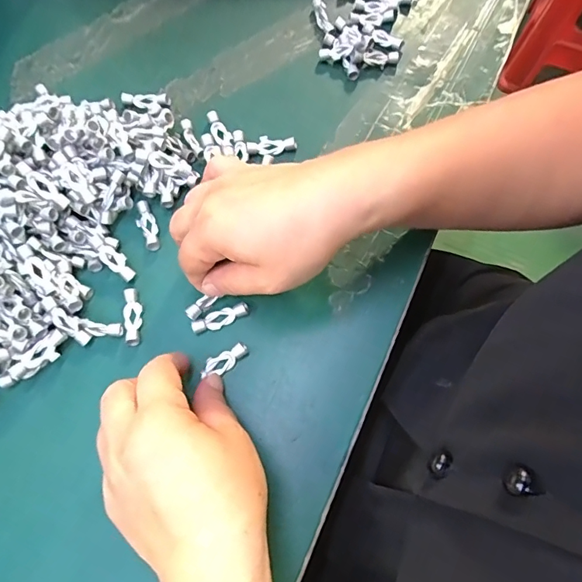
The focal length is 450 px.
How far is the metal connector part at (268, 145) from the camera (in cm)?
33.8
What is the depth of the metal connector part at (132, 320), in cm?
29.7
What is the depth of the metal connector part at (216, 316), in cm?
29.5
